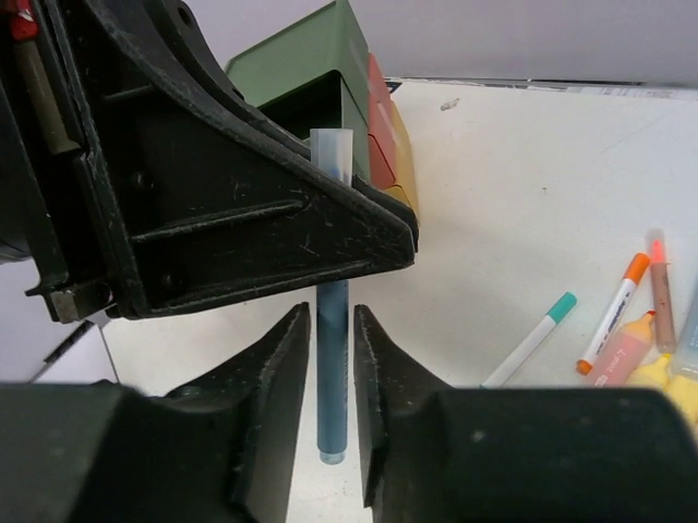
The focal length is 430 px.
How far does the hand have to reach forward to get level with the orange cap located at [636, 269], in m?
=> 0.149 m
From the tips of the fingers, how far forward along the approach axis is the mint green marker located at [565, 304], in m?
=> 0.131 m
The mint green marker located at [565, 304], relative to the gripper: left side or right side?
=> right
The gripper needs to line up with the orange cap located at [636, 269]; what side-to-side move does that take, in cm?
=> 25.2 cm right
